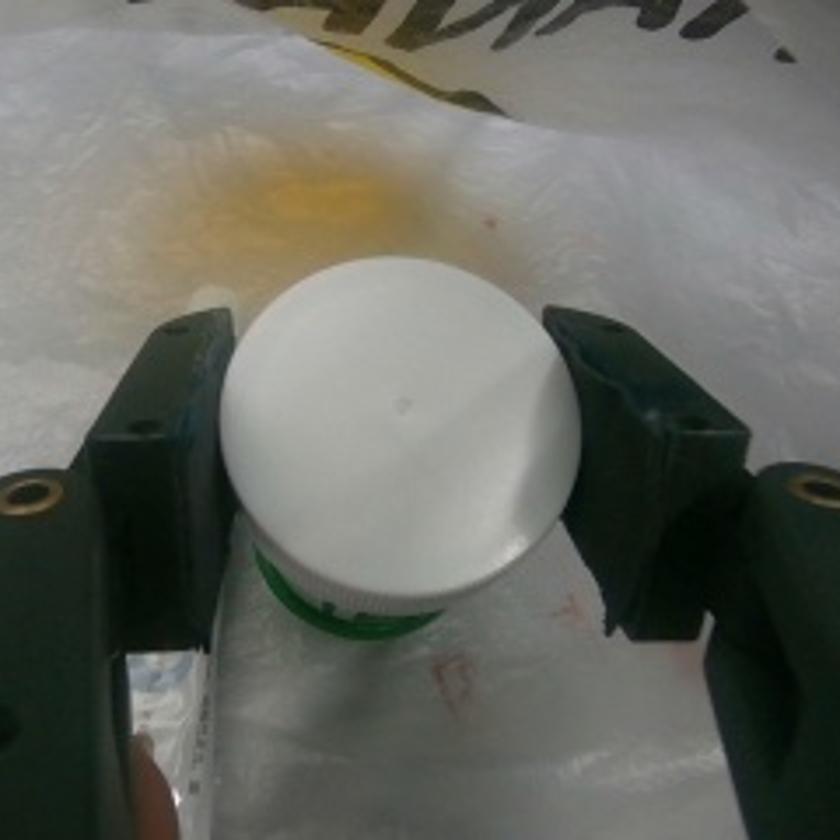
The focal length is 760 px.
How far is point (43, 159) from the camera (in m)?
0.21
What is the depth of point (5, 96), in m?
0.23
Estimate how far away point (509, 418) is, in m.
0.10
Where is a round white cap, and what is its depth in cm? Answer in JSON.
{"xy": [400, 407], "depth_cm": 9.5}
